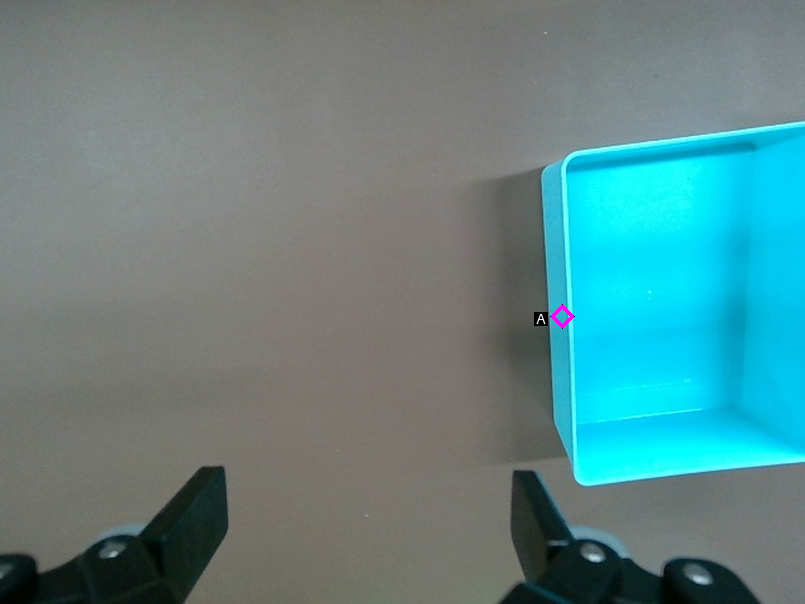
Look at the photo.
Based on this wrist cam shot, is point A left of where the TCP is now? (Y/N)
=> N
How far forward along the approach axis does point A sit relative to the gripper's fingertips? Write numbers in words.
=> thirty centimetres
